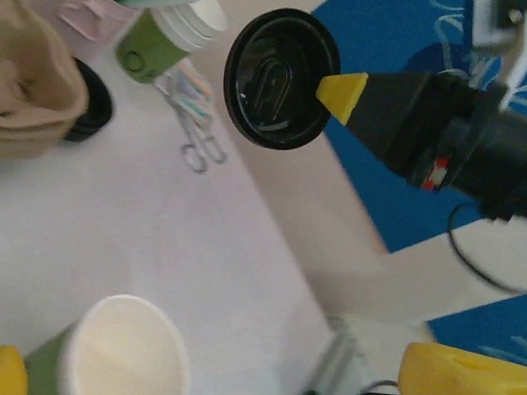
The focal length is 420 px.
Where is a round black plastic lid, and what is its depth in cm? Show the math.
Position in the image: (282, 54)
Edges: (266, 147), (295, 9)
Apparent size = √((295 - 266)² + (147 - 9)²) = 141 px
Physical size ≈ 8.9 cm
Distance = focal length × physical size / apparent size = 420 × 8.9 / 141 = 26.5 cm
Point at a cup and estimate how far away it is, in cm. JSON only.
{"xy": [109, 381], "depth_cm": 24.7}
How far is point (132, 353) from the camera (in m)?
0.27
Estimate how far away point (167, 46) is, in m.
0.51
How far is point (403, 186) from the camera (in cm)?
66.1
